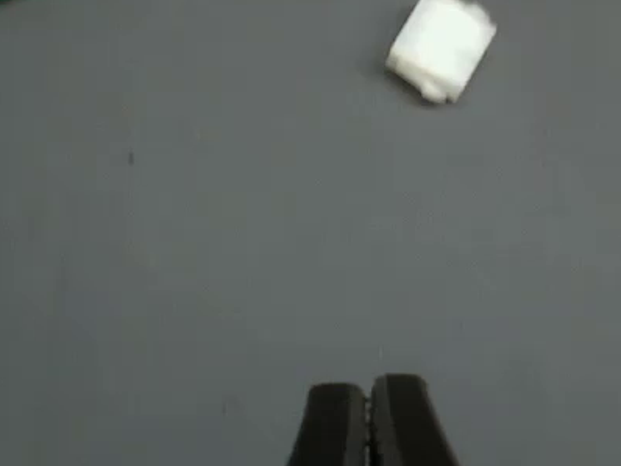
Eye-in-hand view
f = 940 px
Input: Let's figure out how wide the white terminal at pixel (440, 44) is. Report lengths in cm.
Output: Looks like 2.4 cm.
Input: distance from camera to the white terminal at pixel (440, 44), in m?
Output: Around 0.276 m.
